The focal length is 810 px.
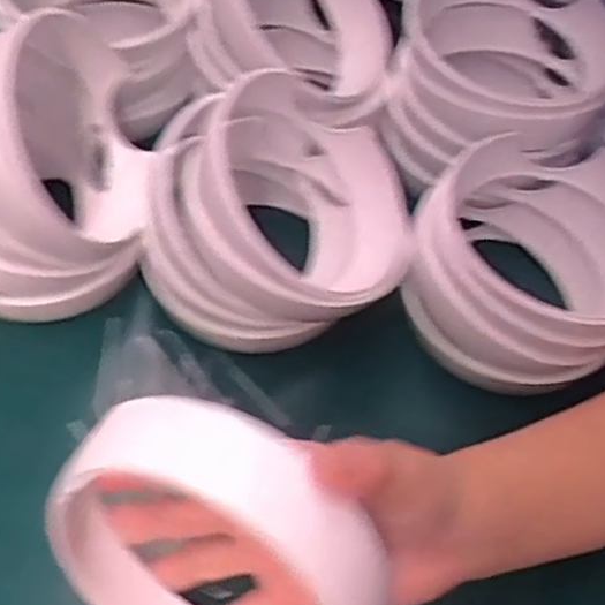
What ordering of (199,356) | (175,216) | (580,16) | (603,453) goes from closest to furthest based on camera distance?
(603,453)
(175,216)
(199,356)
(580,16)

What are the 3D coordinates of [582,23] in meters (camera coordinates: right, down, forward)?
(0.170, -0.169, 0.487)

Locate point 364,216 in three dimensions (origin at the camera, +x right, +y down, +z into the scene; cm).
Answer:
(3.4, -4.7, 43.9)

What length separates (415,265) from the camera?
399 mm

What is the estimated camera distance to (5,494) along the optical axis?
382mm

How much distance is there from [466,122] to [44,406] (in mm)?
265

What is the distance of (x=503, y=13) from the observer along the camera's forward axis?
50.3 centimetres

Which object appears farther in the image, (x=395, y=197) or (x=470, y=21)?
(x=470, y=21)

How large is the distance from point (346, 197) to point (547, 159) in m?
0.115

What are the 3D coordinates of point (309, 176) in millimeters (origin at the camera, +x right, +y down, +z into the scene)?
(4, -70, 452)

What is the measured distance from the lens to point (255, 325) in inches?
15.68

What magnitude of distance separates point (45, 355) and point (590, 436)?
270 millimetres

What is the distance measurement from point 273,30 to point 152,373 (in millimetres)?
249

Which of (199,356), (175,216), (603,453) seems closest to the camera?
(603,453)

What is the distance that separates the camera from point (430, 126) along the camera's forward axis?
0.451m

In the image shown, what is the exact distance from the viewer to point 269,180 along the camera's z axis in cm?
46.8

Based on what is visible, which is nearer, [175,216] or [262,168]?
[175,216]

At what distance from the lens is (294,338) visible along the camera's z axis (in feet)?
1.350

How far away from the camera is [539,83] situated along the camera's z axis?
521 millimetres

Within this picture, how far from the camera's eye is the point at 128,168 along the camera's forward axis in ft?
1.500

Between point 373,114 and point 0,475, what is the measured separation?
0.283 m

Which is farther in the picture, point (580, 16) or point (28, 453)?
point (580, 16)

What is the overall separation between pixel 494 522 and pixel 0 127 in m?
0.262
